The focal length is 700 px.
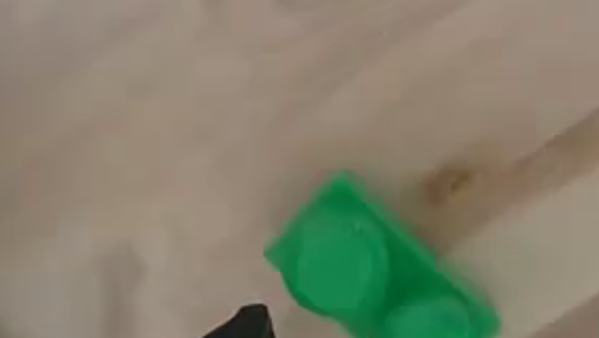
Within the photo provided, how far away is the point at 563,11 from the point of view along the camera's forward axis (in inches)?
7.56

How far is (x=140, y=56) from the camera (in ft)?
0.690

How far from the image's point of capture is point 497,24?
195 millimetres

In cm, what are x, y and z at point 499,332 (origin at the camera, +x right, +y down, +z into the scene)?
(6.3, 5.2, 21.0)

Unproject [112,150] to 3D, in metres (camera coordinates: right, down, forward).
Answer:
(-0.055, -0.005, 0.216)

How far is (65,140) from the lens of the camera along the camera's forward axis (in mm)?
217

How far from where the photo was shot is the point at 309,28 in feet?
0.664

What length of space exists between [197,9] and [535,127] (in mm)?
103

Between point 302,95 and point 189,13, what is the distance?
39 millimetres

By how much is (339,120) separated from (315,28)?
27 millimetres

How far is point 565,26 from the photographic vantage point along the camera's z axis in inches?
7.58

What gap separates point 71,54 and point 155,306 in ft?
0.264

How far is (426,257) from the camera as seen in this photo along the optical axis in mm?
186

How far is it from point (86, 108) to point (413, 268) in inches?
4.26

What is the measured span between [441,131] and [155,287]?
102 mm

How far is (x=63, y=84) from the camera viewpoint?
0.215m

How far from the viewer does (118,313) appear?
225mm

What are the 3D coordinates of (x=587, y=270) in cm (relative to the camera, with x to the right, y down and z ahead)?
(8.9, 3.1, 20.4)
